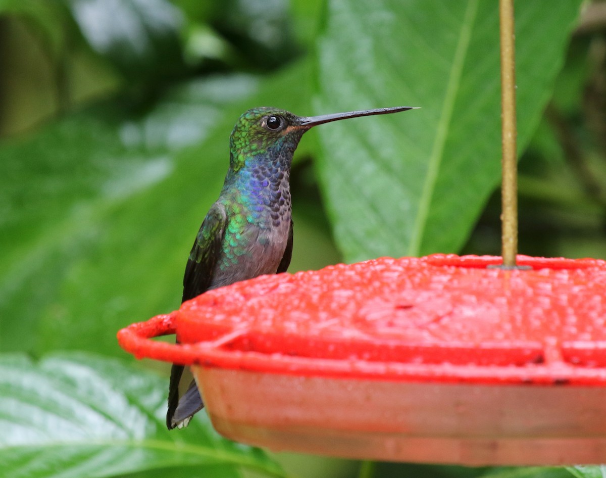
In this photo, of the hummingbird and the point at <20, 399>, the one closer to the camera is the hummingbird.
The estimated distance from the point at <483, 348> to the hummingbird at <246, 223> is 10.4 centimetres.
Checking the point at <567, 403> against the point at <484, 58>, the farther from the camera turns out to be the point at <484, 58>.
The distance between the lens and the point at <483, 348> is 22.9 centimetres.
